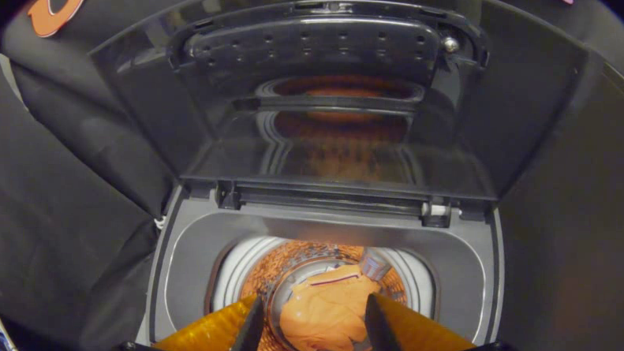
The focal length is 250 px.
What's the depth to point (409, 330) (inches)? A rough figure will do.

around 4 in

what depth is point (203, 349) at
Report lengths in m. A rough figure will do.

around 0.07 m

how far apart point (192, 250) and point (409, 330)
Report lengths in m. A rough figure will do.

around 0.24 m

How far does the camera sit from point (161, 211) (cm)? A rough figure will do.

around 94 cm

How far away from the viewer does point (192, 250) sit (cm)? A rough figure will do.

around 25 cm

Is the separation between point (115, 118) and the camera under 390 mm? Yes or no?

no

